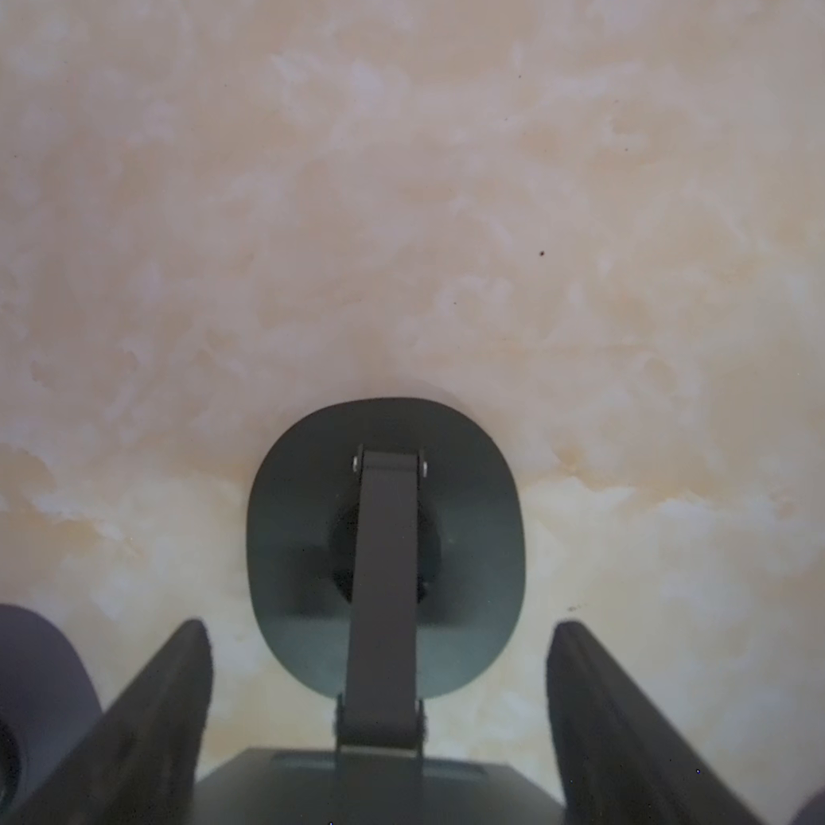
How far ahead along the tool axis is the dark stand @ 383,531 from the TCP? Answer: 0.038 m forward.
